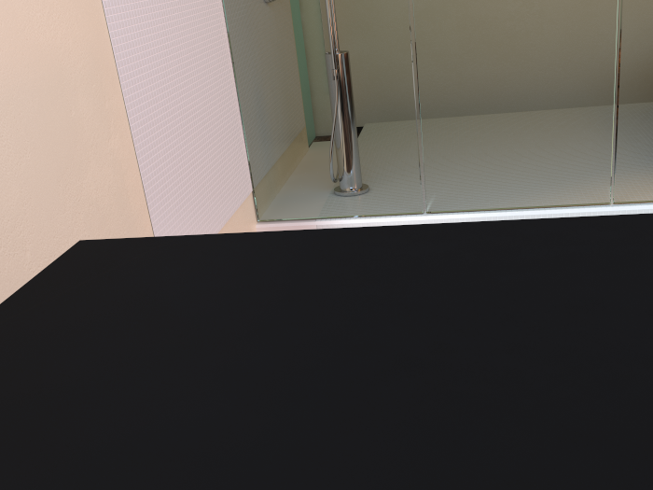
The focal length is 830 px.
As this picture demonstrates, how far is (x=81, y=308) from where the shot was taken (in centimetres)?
90

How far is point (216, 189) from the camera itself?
283cm

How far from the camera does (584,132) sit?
303 cm

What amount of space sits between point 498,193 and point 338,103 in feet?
2.27

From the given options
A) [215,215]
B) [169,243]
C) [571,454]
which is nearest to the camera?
[571,454]

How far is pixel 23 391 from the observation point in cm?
72

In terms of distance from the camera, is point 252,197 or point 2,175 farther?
point 252,197

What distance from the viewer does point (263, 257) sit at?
100cm

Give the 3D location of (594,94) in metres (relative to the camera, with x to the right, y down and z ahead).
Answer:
(0.93, -0.52, 2.97)

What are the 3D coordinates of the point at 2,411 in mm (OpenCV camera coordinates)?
(-279, 143, 692)

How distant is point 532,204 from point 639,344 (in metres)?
2.52

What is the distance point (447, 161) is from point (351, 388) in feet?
8.32

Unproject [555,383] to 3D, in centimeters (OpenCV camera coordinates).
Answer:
(18, 11, 66)

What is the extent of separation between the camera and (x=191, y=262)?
1.01 metres

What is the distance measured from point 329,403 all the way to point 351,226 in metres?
2.62

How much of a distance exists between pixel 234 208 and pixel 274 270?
2.10 meters

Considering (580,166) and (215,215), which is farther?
(580,166)

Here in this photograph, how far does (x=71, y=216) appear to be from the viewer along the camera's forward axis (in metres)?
1.78

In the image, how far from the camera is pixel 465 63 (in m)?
3.00

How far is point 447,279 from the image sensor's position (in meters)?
0.88

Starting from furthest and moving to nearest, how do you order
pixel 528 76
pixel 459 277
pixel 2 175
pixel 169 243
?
pixel 528 76 > pixel 2 175 > pixel 169 243 > pixel 459 277

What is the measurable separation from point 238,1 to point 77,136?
4.50 ft

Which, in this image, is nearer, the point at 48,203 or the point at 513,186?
the point at 48,203
